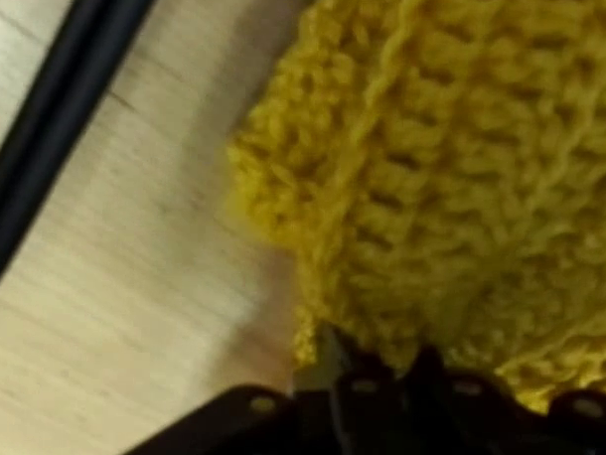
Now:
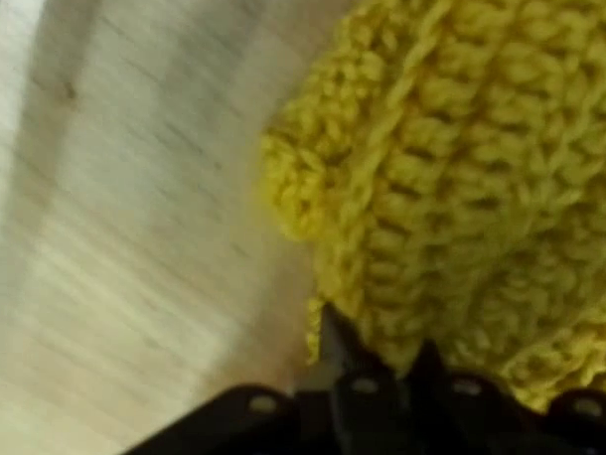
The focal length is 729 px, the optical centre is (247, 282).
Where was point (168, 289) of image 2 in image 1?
out of view
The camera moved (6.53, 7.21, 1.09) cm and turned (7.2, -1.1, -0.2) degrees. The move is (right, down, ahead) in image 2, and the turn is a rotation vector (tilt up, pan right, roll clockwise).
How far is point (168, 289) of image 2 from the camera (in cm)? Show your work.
In image 1: out of view, so can't triangulate
Depth ≈ 18.2 cm
